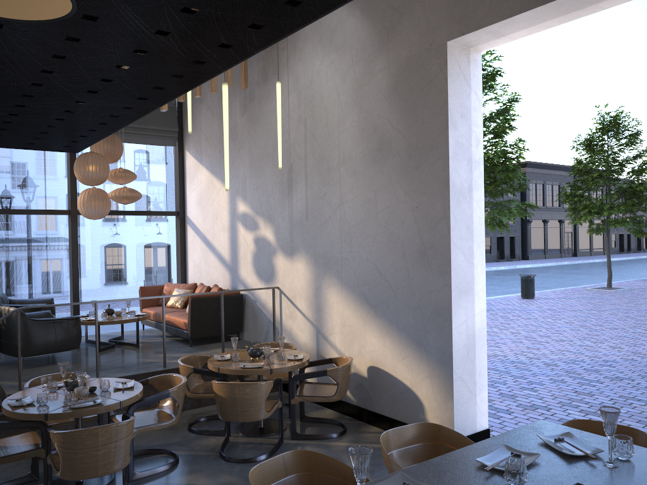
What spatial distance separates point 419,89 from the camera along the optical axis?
5.43 meters

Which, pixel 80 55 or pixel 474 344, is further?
pixel 474 344

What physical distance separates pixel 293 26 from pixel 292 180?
6.58m

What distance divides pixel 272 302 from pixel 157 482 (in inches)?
125

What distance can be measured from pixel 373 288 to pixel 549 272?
28869 mm

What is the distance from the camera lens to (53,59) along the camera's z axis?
81 cm

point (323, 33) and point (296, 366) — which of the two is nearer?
point (296, 366)

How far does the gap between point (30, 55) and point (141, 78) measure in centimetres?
17

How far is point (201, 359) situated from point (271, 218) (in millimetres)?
2219

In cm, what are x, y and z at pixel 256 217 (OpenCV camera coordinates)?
(-95, -36, 801)

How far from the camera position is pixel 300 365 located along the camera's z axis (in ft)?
18.9

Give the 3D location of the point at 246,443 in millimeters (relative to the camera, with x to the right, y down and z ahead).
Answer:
(-776, 2012, 5620)

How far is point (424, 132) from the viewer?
5385mm

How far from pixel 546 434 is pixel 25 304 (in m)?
8.01

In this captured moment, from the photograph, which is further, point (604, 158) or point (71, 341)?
point (604, 158)

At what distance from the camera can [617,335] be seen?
11417 mm

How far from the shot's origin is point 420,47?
17.7 ft

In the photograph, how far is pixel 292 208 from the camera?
7260mm

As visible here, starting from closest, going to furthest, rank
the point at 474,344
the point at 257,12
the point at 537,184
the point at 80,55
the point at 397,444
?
the point at 257,12
the point at 80,55
the point at 397,444
the point at 474,344
the point at 537,184

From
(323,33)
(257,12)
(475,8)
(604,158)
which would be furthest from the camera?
(604,158)

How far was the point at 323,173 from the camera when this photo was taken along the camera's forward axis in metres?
6.72

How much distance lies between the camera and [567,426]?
2.72 m

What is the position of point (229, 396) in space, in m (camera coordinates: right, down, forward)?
(-0.85, 1.39, 5.05)
